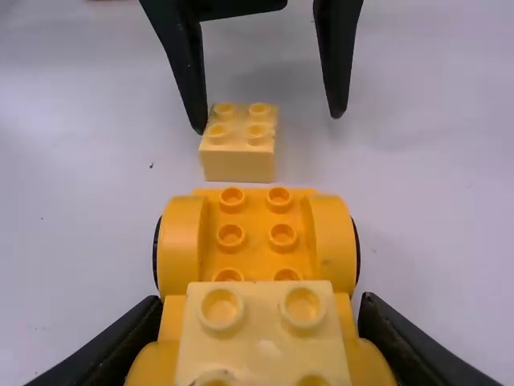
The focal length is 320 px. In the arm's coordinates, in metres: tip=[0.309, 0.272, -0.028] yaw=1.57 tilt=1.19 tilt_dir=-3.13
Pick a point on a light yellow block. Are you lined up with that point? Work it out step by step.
Light yellow block: at (252, 333)
Where the gripper would land if lowered vertically: (260, 312)
Error right in the picture ≈ 0.000 m
Error up in the picture ≈ -0.016 m
Picture right, in the arm's axes = (cos(yaw), sin(yaw)) = (cos(1.57), sin(1.57)) = (0.001, 1.000)
Picture up, in the arm's axes = (-sin(yaw), cos(yaw)) = (-1.000, 0.001)
Move = error right × picture right + error up × picture up = 0.000 × (0.001, 1.000) + (-0.016) × (-1.000, 0.001) = (0.016, 0.000) m
New position = tip + move = (0.309, 0.272) + (0.016, 0.000) = (0.325, 0.272) m
Distance to move = √(0.016² + 0.000²) = 0.016 m
Lined up (within 0.02 m)? 0.016 < 0.02, so yes
